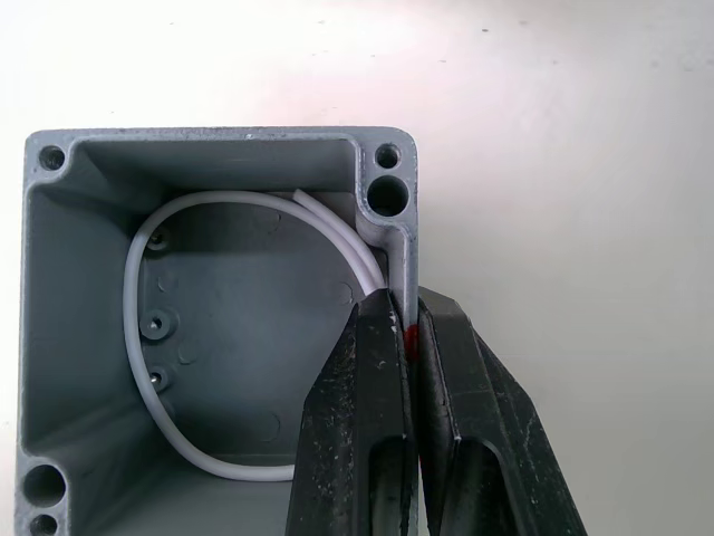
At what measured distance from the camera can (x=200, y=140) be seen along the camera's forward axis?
0.243 ft

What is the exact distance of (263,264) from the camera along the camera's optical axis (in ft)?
0.370

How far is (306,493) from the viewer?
54 mm

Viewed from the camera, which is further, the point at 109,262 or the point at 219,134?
the point at 109,262

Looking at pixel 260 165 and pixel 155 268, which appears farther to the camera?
pixel 155 268

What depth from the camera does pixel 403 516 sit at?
0.060 m

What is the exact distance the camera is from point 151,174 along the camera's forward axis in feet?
0.307

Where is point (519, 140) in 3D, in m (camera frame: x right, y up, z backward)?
(0.047, 0.037, -0.128)

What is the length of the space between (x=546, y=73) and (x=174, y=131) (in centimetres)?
11.0

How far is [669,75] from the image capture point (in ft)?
0.438

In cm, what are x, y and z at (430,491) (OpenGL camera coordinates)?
(1.1, -3.5, -6.7)

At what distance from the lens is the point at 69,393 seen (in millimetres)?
85

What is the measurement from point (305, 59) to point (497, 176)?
2.55 inches

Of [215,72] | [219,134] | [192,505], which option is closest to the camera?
[219,134]

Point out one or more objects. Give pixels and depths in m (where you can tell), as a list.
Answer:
- pale wire (131,281)
- open grey box (213,324): 0.113 m

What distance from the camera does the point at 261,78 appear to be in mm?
124

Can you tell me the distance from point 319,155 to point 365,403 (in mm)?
47

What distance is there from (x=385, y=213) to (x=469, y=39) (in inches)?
3.00
